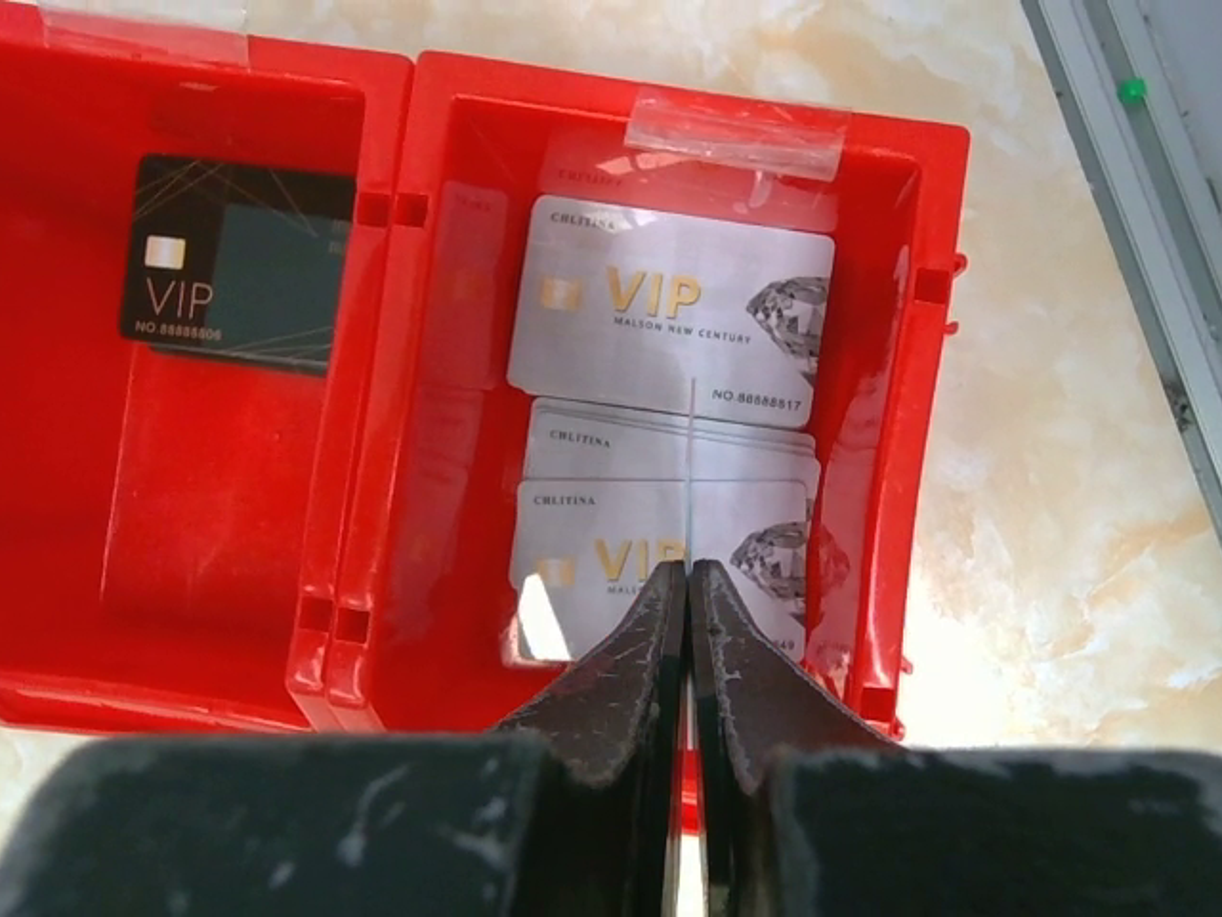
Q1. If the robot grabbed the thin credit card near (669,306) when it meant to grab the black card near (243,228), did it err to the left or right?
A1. Right

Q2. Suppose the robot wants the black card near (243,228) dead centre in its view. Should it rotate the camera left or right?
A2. Left

